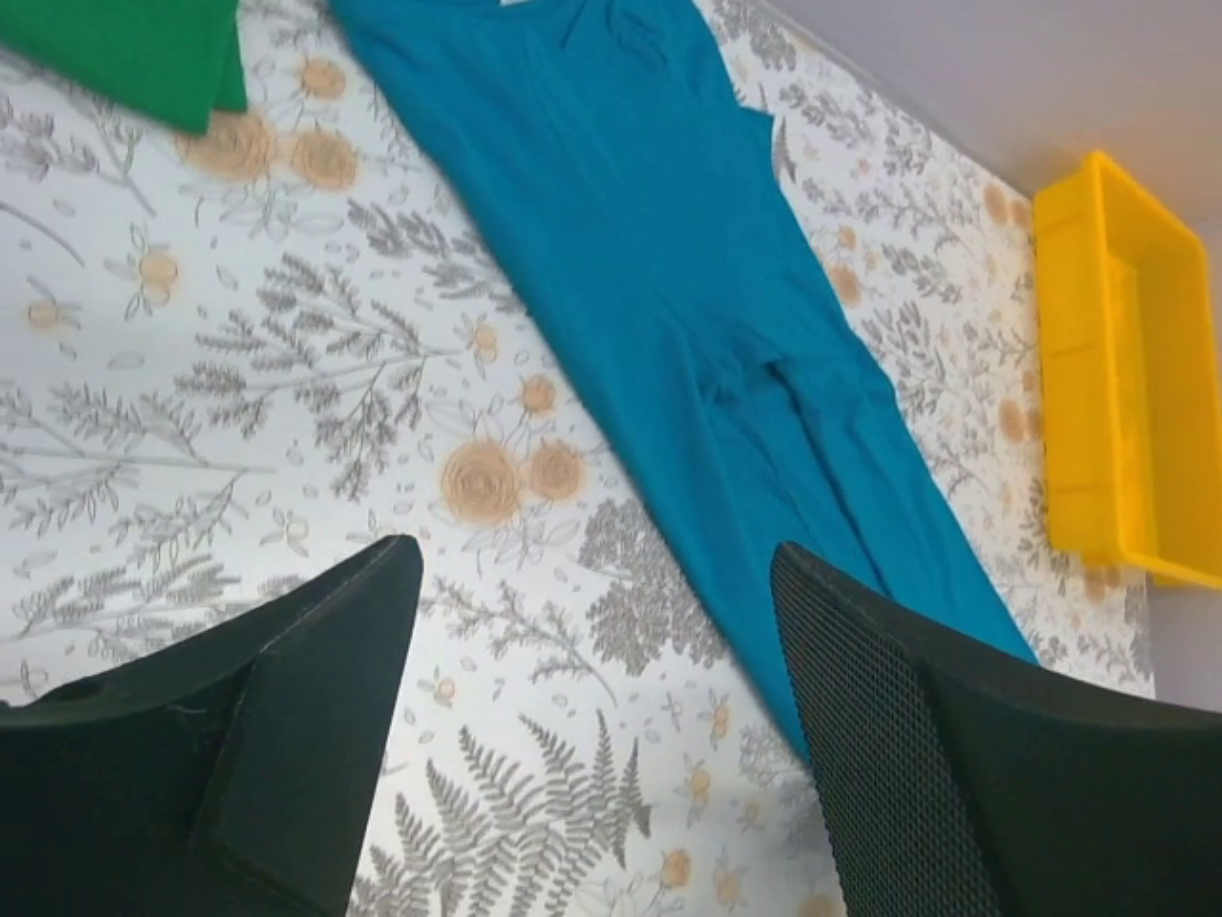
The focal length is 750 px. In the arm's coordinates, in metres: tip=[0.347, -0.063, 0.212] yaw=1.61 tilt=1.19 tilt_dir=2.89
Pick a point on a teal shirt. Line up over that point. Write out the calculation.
Teal shirt: pixel (583, 123)
Where the gripper would land: (320, 593)
Offset right in the image ≈ 0.111 m
Offset up in the image ≈ 0.252 m
Image right, in the arm's axes = (cos(yaw), sin(yaw)) = (cos(1.61), sin(1.61)) = (-0.039, 0.999)
Image up, in the arm's axes = (-sin(yaw), cos(yaw)) = (-0.999, -0.039)
Move = offset right * image right + offset up * image up = 0.111 * (-0.039, 0.999) + 0.252 * (-0.999, -0.039) = (-0.256, 0.101) m
Goal = tip + move = (0.347, -0.063) + (-0.256, 0.101) = (0.091, 0.038) m
Length of the move = sqrt((-0.256)^2 + 0.101^2) = 0.275 m
Lined up to begin with (within 0.02 m)? 0.275 >= 0.02, so no
